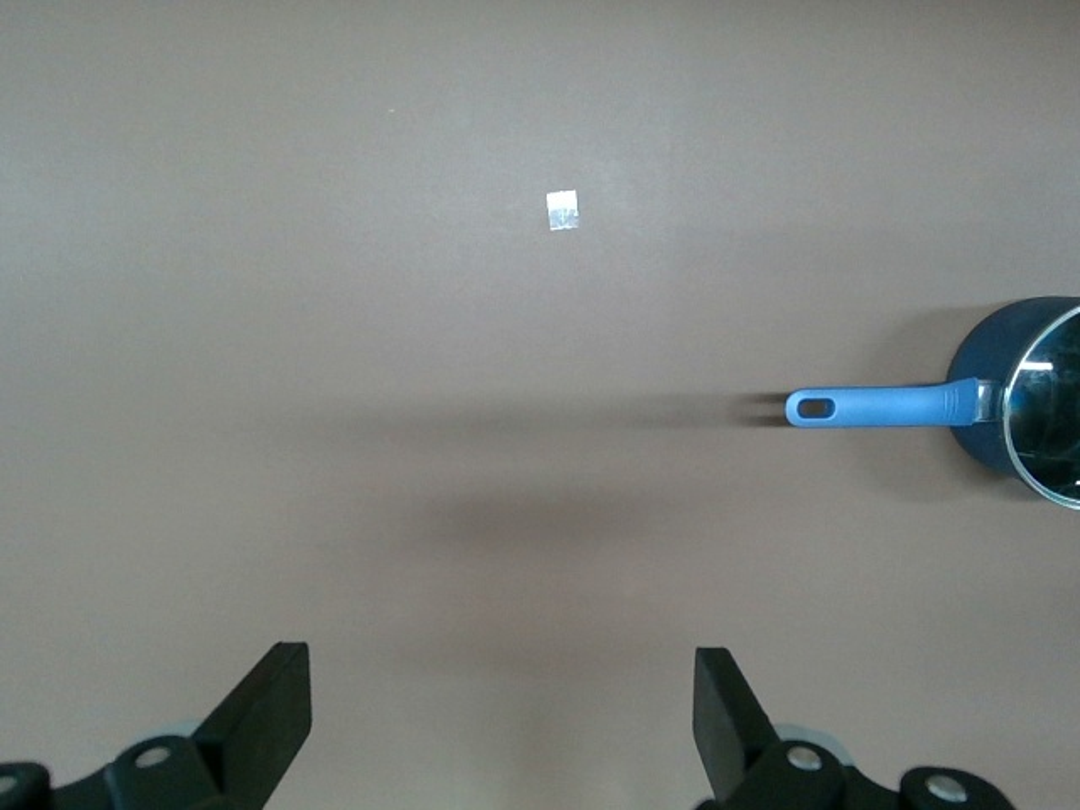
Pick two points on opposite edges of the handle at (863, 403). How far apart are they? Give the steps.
True size ≈ 14.9 cm
Edge pixels: (787, 404), (977, 402)
Apparent size = sqrt((977 - 787)^2 + (404 - 402)^2) = 190 px
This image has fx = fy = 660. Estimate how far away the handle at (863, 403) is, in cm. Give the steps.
Distance from the camera = focal length * true size / apparent size = 660 * 14.9 / 190 = 51.8 cm
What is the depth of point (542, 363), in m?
0.573
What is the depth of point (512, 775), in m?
0.647
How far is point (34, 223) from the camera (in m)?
0.547
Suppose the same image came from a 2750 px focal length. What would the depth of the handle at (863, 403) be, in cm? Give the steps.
Distance from the camera = focal length * true size / apparent size = 2750 * 14.9 / 190 = 215.7 cm
